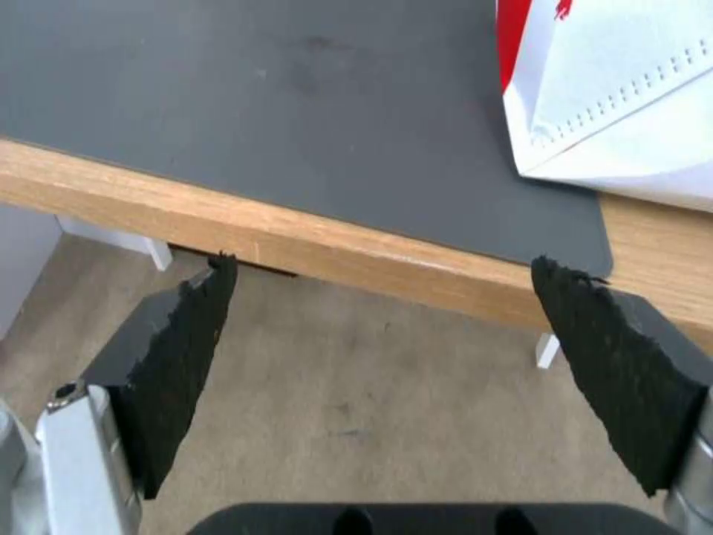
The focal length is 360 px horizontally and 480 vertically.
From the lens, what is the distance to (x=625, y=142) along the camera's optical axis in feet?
0.649

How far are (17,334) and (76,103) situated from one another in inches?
45.36

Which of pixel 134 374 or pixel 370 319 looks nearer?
pixel 134 374

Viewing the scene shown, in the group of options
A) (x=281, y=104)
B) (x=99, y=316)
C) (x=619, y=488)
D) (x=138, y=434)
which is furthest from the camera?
(x=99, y=316)

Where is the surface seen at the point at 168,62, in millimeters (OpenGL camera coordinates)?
(-174, 144, -331)

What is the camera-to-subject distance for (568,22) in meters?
0.186

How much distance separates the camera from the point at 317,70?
32.6 cm

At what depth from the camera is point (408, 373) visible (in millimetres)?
1033

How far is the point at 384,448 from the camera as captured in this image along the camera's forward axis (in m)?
0.911

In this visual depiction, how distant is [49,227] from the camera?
1261 mm

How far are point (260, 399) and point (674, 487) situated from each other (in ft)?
3.250

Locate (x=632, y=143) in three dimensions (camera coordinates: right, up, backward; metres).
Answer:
(0.147, 0.052, -0.197)

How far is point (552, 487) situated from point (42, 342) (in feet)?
4.665

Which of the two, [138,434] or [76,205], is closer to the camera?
[138,434]

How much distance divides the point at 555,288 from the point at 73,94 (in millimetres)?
357

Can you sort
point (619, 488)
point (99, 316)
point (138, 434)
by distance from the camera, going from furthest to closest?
point (99, 316) → point (619, 488) → point (138, 434)

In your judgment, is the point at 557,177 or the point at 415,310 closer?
the point at 557,177

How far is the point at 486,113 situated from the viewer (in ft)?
0.939

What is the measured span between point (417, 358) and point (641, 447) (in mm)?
995

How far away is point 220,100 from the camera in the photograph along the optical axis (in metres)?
0.293

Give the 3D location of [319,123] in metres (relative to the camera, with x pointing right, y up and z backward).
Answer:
(-0.030, 0.084, -0.276)

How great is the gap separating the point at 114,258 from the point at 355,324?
85.6 centimetres

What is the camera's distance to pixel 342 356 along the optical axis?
106.2cm
